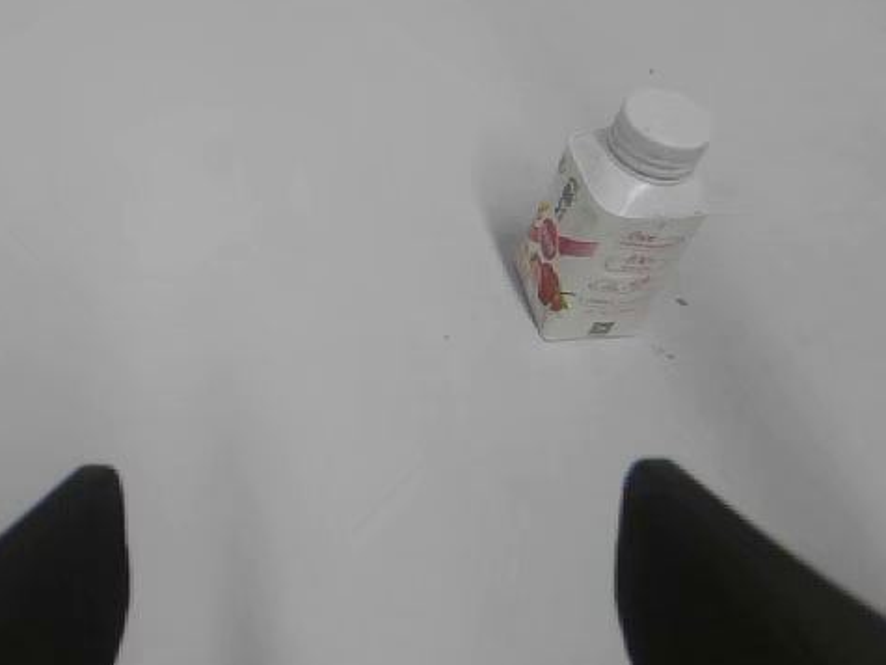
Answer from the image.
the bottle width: 6.0 centimeters
